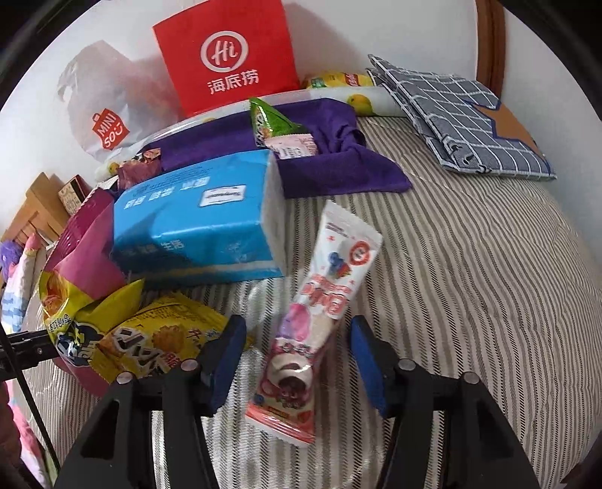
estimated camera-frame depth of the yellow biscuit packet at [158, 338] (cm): 9.3
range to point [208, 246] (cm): 12.3
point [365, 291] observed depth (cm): 14.1
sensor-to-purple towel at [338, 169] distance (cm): 18.2
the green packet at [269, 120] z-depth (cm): 23.2
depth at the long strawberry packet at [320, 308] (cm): 11.1
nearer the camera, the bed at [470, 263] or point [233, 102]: bed at [470, 263]
